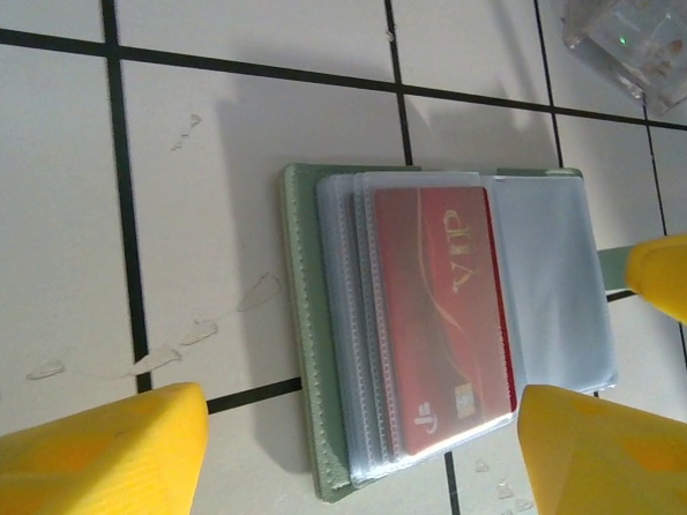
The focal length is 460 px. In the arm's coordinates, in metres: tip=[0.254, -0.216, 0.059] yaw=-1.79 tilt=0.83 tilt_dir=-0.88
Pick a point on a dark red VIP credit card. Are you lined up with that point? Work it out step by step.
Dark red VIP credit card: pixel (440, 308)
Spot straight below the gripper: (264, 378)
Offset right in the picture ≈ 0.057 m
Offset up in the picture ≈ 0.021 m
Picture right, in the arm's axes = (cos(yaw), sin(yaw)) = (cos(-1.79), sin(-1.79)) = (-0.217, -0.976)
Picture up, in the arm's axes = (-sin(yaw), cos(yaw)) = (0.976, -0.217)
Move = offset right · picture right + offset up · picture up = 0.057 · (-0.217, -0.976) + 0.021 · (0.976, -0.217) = (0.008, -0.060) m
Target = tip + move = (0.254, -0.216) + (0.008, -0.060) = (0.262, -0.276) m
Length of the move = √(0.008² + (-0.060)²) = 0.061 m
Lined up (within 0.02 m)? 0.061 ≥ 0.02, so no
